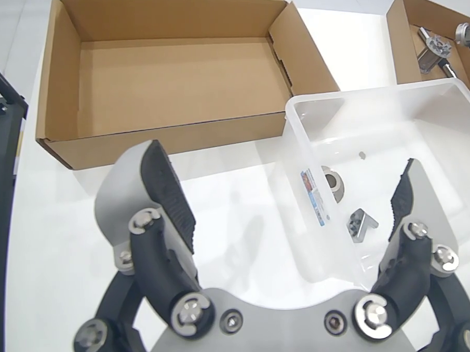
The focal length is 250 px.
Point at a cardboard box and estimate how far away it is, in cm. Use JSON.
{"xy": [175, 38], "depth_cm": 38.7}
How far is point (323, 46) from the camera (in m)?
0.471
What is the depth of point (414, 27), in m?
0.581
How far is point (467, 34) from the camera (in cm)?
45.4
